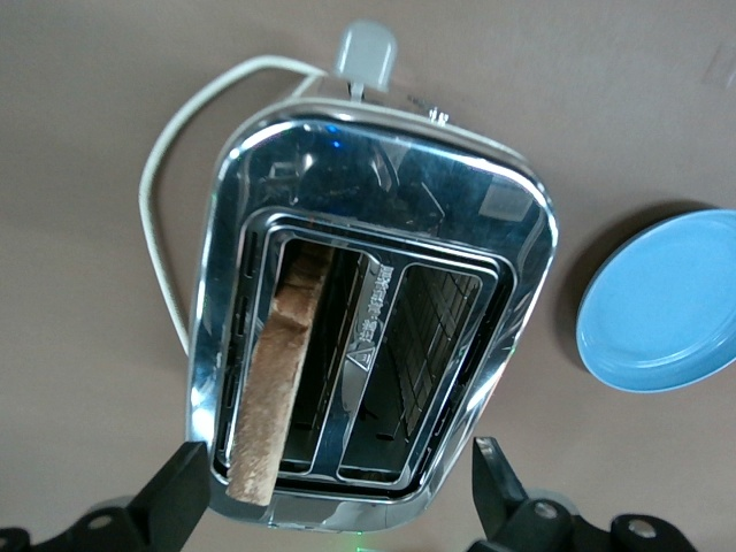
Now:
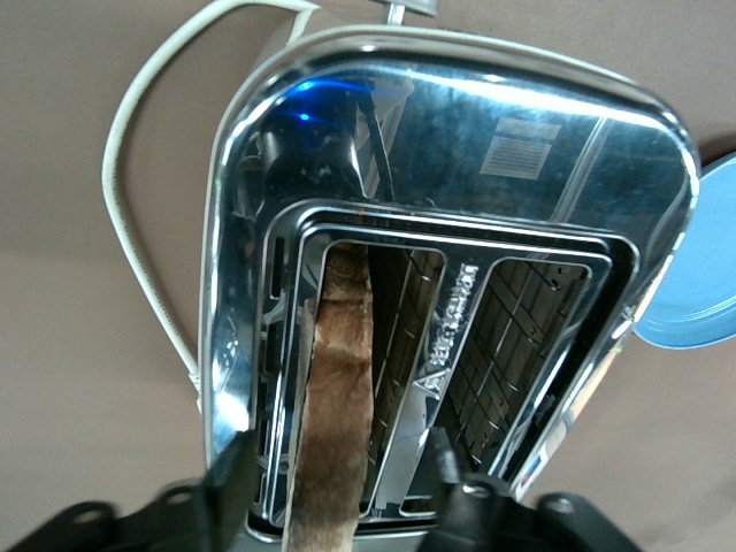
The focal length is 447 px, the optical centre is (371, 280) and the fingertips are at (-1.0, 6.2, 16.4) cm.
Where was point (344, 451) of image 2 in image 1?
[277, 380]
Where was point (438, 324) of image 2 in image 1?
[365, 309]
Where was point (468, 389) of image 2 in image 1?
[408, 378]
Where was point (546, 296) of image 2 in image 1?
[460, 302]
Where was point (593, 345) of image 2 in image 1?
[489, 343]
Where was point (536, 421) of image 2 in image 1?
[452, 408]
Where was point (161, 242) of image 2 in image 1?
[179, 246]
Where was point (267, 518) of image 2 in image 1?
[226, 463]
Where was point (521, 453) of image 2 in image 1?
[438, 435]
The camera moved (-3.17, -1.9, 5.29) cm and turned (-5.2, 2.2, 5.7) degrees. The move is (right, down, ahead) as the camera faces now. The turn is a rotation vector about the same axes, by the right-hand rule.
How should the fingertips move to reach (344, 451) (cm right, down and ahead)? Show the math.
In image 1: (277, 380)
Lens distortion: small
Without the rotation = (277, 380) rotated by (5.2, -2.2, -5.7) degrees = (269, 348)
Parallax in y = 348 - 451 = -103 px
Pixels from centre = 348 - 280 = 68 px
Depth = (focal length * move down - pixels from centre * move ahead) / parallax = (447 * (-1.9) - 68 * 5.29) / (-103) = (-849.3 - 359.72) / (-103) = -1209.02 / (-103) = 11.7 cm
Right of the camera = (x - centre x) * depth / focal length = (344 - 371) * 11.7 / 447 = -0.7 cm
Down from the camera = (y - centre y) * depth / focal length = (451 - 280) * 11.7 / 447 = 4.5 cm
Offset = (right, down, depth) - fingertips = (-0.7, 4.5, 11.7) - (-1.0, 6.2, 16.4) = (0.3, -1.7, -4.7) cm
Would closing now pinch that exact spot? no
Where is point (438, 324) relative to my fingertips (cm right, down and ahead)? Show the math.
In image 1: (365, 309)
Lens distortion: small
Without the rotation = (365, 309) rotated by (5.2, -2.2, -5.7) degrees = (349, 270)
Parallax in x = 349 - 438 = -89 px
Pixels from centre = 349 - 371 = -22 px
Depth = (focal length * move right - pixels from centre * move ahead) / parallax = (447 * (-3.17) - (-22) * 5.29) / (-89) = (-1416.99 - (-116.38)) / (-89) = -1300.61 / (-89) = 14.6 cm
Right of the camera = (x - centre x) * depth / focal length = (438 - 371) * 14.6 / 447 = 2.2 cm
Down from the camera = (y - centre y) * depth / focal length = (324 - 280) * 14.6 / 447 = 1.4 cm
Offset = (right, down, depth) - fingertips = (2.2, 1.4, 14.6) - (-1.0, 6.2, 16.4) = (3.2, -4.8, -1.8) cm
Would closing now pinch that exact spot? no
